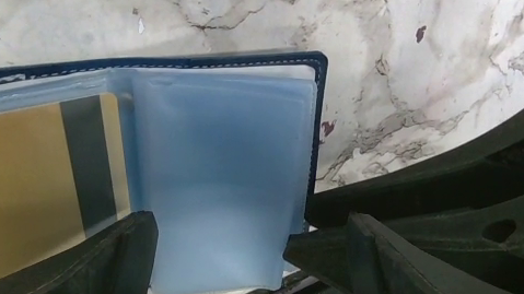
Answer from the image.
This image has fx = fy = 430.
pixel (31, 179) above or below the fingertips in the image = above
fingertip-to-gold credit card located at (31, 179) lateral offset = 6.7 cm left
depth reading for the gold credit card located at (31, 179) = 13.2 cm
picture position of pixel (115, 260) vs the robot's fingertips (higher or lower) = lower
